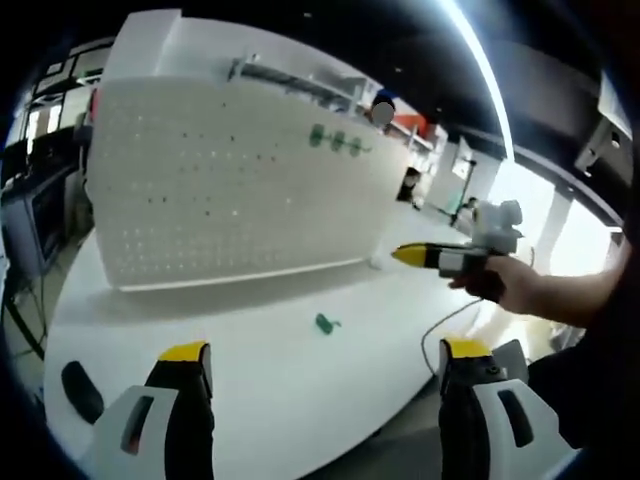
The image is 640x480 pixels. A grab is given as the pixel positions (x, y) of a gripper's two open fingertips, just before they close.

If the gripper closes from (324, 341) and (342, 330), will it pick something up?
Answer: No

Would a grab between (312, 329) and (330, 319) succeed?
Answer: Yes

